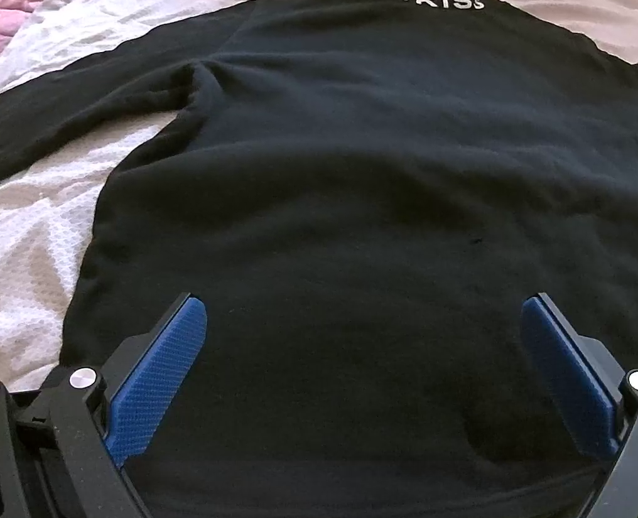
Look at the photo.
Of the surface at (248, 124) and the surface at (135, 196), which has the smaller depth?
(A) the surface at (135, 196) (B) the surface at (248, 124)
(A) the surface at (135, 196)
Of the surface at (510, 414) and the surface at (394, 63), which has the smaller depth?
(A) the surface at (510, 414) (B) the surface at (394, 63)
(A) the surface at (510, 414)
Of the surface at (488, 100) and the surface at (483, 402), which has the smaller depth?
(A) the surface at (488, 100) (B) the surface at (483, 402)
(B) the surface at (483, 402)
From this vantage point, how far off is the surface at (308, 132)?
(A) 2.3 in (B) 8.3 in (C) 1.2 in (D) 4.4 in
(B) 8.3 in
